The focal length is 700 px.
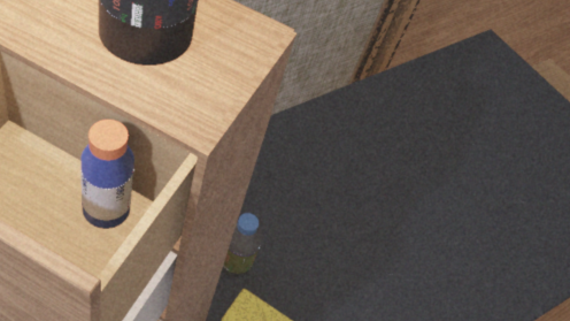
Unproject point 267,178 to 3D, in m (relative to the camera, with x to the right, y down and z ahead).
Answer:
(-0.032, 0.032, 1.236)

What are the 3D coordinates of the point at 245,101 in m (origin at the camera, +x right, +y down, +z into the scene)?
(-0.030, -0.044, 0.525)

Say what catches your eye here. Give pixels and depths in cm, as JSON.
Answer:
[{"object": "bottle", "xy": [107, 175], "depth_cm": 53.8}]

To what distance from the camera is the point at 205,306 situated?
952mm

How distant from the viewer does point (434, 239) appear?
4.067ft

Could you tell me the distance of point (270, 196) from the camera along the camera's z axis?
3.991ft

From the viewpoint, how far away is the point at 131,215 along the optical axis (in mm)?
613

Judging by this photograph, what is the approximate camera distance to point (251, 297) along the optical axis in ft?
3.48

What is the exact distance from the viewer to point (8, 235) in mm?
430

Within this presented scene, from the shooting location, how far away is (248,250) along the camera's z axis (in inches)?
41.06

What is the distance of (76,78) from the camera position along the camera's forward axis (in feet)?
1.65
